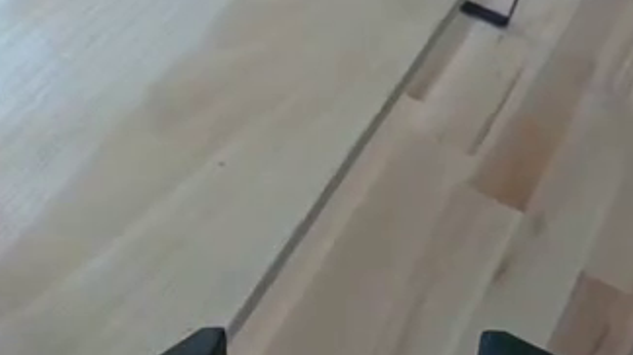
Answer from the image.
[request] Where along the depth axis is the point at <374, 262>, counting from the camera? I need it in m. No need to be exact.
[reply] 0.37 m
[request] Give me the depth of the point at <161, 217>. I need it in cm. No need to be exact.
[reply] 22 cm
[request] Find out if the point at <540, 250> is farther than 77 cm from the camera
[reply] no
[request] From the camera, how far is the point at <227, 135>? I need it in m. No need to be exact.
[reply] 0.24 m
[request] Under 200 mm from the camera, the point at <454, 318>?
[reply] no
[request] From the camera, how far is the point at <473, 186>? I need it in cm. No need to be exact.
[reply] 40 cm
